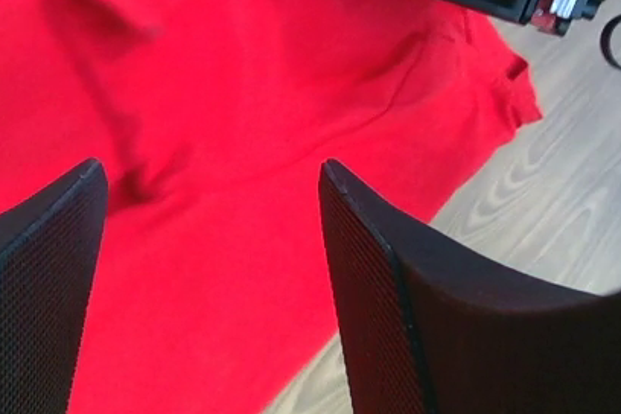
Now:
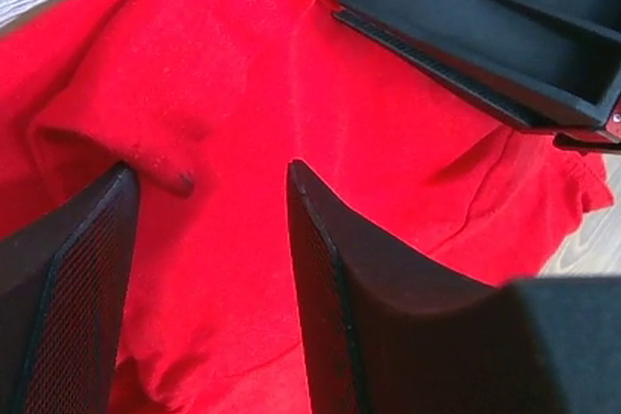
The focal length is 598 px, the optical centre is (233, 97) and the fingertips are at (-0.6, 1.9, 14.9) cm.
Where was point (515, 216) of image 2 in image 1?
[442, 114]
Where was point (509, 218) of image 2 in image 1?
[435, 112]
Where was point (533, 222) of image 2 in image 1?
[467, 129]
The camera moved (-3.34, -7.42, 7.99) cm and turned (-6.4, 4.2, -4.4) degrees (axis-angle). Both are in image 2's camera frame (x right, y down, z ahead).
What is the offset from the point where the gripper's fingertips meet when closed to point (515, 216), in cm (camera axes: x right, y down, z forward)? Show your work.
Same point in image 1: (442, 114)
Lens distortion: small
Corrected for the turn = (442, 114) rotated by (6.4, -4.2, 4.4) degrees = (395, 62)
Parallax in y = 62 − 216 = -154 px
Pixels from centre = 62 − 97 = -35 px
Depth = (focal length × move down − pixels from centre × move ahead) ÷ parallax = (598 × (-7.42) − (-35) × 7.99) ÷ (-154) = (-4437.16 − (-279.65)) ÷ (-154) = -4157.51 ÷ (-154) = 27.0 cm
Right of the camera = (x − centre x) × depth ÷ focal length = (515 − 233) × 27.0 ÷ 598 = 12.7 cm
Down from the camera = (y − centre y) × depth ÷ focal length = (216 − 97) × 27.0 ÷ 598 = 5.4 cm
From the fingertips = (right, down, depth) − fingertips = (12.7, 5.4, 27.0) − (-0.6, 1.9, 14.9) = (13.3, 3.5, 12.1) cm
Would the fingertips close on that exact spot? no
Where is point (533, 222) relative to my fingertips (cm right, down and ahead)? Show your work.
Same point in image 1: (467, 129)
Lens distortion: small
Corrected for the turn = (467, 129) rotated by (6.4, -4.2, 4.4) degrees = (417, 78)
Parallax in y = 78 − 222 = -144 px
Pixels from centre = 78 − 97 = -19 px
Depth = (focal length × move down − pixels from centre × move ahead) ÷ parallax = (598 × (-7.42) − (-19) × 7.99) ÷ (-144) = (-4437.16 − (-151.81)) ÷ (-144) = -4285.35 ÷ (-144) = 29.8 cm
Right of the camera ≈ 15.1 cm
Down from the camera ≈ 6.3 cm
From the fingertips = (right, down, depth) − fingertips = (15.1, 6.3, 29.8) − (-0.6, 1.9, 14.9) = (15.7, 4.4, 14.9) cm
Would the fingertips close on that exact spot? no
